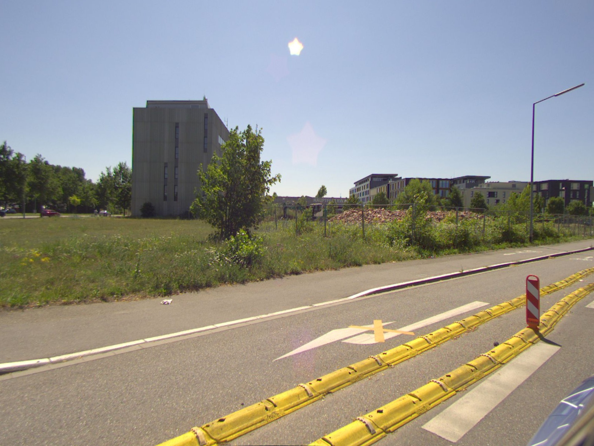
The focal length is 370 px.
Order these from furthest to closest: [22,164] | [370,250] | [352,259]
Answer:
[22,164] > [370,250] > [352,259]

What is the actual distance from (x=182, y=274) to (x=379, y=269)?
5.50 metres

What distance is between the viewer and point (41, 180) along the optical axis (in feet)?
191

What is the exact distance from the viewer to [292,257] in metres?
10.0

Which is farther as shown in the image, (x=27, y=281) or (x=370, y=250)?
(x=370, y=250)

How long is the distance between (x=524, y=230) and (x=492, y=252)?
921 cm

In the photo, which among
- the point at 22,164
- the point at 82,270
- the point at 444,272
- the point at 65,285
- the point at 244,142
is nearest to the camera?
the point at 65,285

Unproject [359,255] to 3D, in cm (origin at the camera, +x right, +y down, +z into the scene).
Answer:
(189, 93, 1138)

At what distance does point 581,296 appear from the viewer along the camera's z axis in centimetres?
749

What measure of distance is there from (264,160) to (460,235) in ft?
31.2

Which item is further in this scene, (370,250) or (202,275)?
(370,250)

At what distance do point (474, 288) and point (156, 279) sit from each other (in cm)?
681

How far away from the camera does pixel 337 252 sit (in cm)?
1119

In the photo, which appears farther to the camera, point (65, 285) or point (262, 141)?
point (262, 141)

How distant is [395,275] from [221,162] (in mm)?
9559

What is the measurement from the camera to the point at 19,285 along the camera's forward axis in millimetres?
6177

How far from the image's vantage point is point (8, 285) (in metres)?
6.08

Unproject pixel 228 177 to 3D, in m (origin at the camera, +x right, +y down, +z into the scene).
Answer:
(-3.03, -1.91, 16.05)

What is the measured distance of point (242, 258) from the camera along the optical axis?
29.2 ft

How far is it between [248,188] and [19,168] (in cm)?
5233

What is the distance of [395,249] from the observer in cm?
1326

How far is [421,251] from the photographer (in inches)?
551

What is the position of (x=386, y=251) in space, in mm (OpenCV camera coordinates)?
(3032, 925, 12746)
